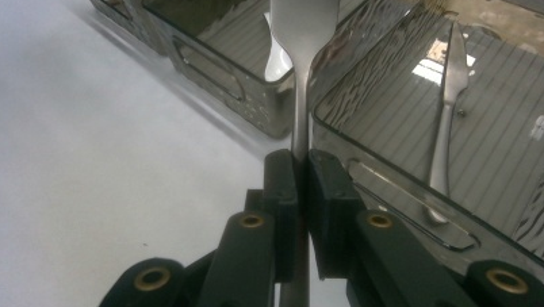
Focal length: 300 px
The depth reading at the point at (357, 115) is 268 mm.
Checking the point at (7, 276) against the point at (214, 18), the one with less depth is the point at (7, 276).
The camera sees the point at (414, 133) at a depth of 257 mm.
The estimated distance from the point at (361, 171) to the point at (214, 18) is 248 mm.
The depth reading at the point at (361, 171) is 189 mm.
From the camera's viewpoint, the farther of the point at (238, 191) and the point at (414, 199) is the point at (238, 191).
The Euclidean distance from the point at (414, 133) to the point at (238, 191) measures 161 mm.
